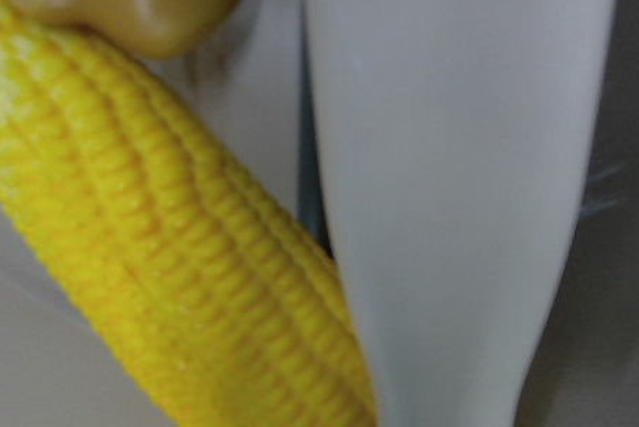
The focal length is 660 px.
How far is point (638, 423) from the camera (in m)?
0.152
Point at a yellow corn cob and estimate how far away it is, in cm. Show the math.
Position in the image: (210, 294)
Edges: (84, 312), (247, 175)
Size in pixels = √((247 - 84)² + (312 - 175)²) = 213 px
Physical size ≈ 4.3 cm
Distance from the camera = focal length × physical size / size in pixels = 660 × 4.3 / 213 = 13.3 cm
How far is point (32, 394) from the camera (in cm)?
19.8
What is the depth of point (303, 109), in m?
0.152
